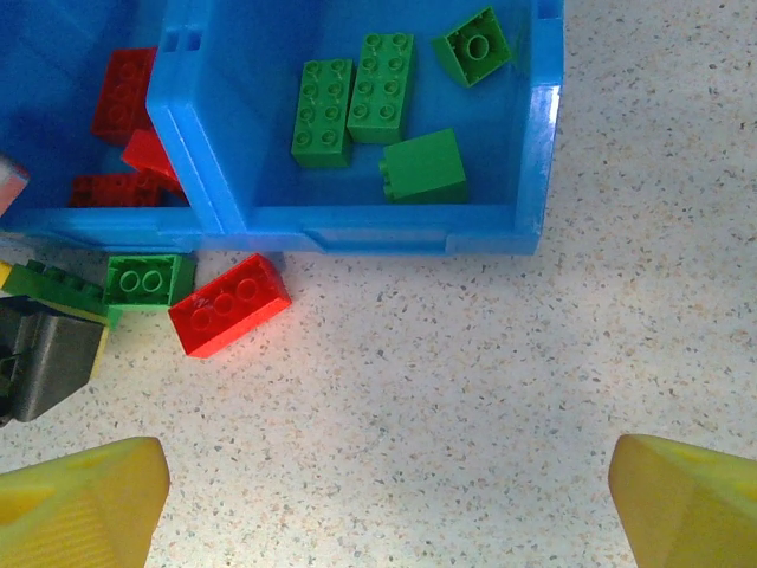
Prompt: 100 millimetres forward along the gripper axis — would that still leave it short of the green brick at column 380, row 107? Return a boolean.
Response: true

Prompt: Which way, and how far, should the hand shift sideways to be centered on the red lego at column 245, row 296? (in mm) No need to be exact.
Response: left by 78 millimetres

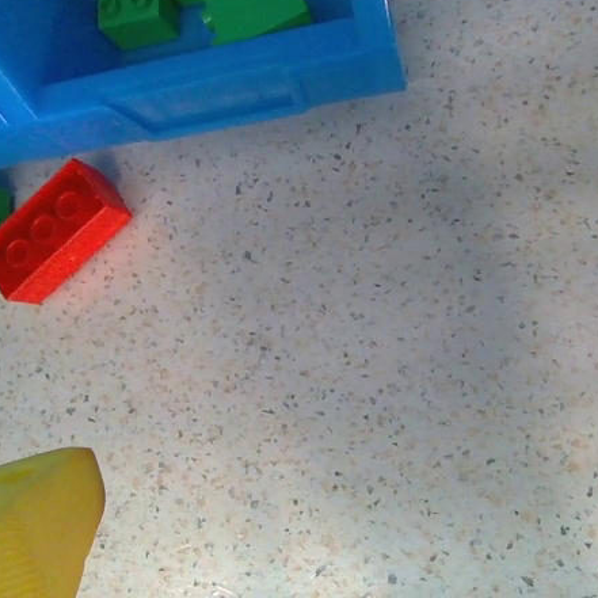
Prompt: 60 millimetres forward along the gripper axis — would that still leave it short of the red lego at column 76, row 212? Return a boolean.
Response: true

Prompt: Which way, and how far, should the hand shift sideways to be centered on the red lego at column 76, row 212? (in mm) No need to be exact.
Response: left by 121 millimetres

